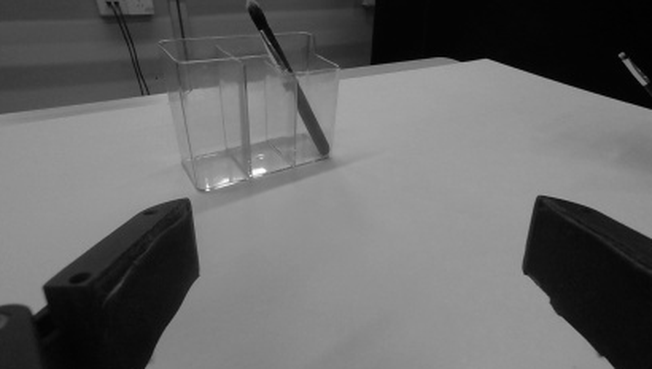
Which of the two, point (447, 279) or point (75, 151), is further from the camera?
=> point (75, 151)
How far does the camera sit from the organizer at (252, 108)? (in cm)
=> 25.5
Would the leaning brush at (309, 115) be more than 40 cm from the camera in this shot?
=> nope
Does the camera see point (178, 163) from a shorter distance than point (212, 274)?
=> nope
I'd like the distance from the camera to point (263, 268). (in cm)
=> 21.3
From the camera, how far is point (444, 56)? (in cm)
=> 142.4
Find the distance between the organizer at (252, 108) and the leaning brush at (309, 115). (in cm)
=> 5.2
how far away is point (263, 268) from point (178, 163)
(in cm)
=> 14.6
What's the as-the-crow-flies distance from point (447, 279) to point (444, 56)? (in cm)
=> 140.5
